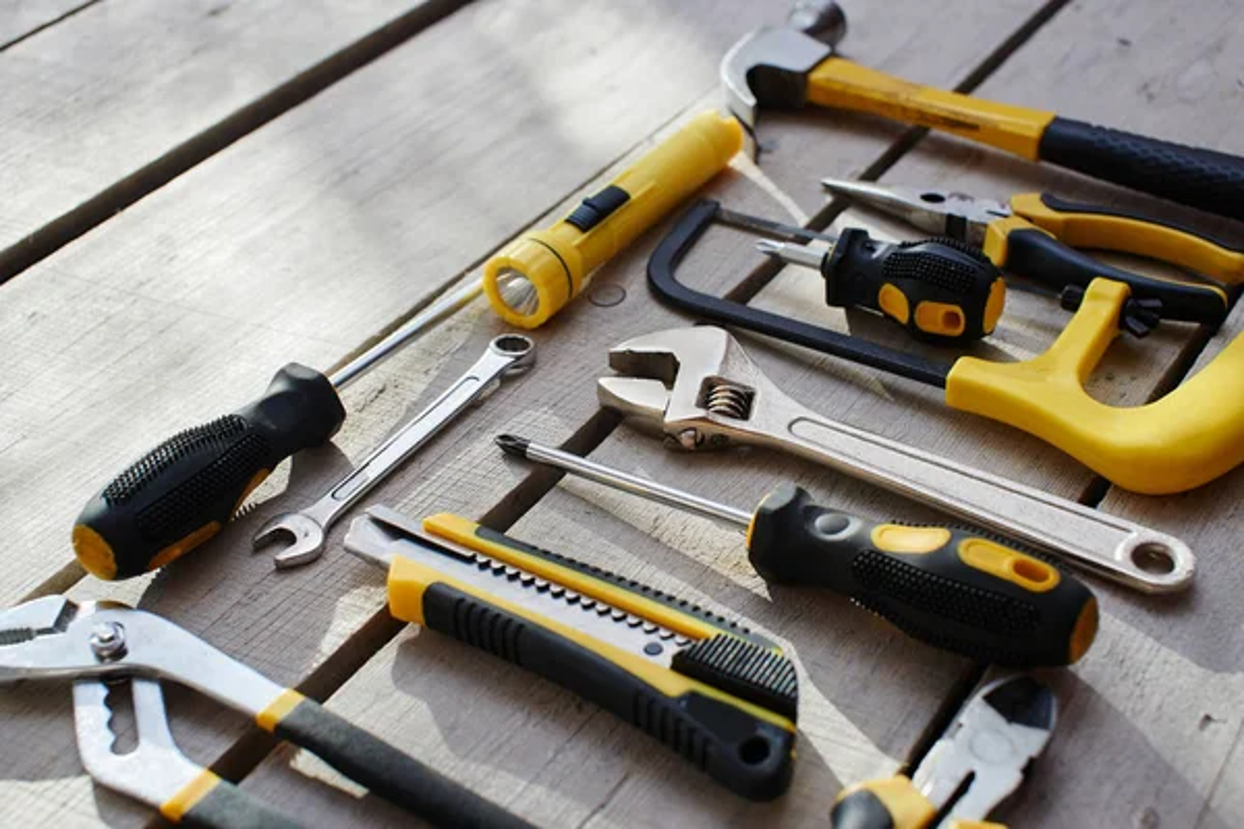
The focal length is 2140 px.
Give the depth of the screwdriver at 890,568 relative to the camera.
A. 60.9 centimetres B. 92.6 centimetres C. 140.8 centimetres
A
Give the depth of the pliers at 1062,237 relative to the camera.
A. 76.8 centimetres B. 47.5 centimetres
A
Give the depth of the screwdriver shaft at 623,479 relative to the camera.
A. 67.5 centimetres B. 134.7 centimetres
A
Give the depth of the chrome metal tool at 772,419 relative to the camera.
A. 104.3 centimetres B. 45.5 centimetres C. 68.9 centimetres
C
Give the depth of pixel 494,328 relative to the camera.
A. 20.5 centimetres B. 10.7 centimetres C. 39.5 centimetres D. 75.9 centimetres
D
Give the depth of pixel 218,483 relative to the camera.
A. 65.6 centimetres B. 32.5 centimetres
A
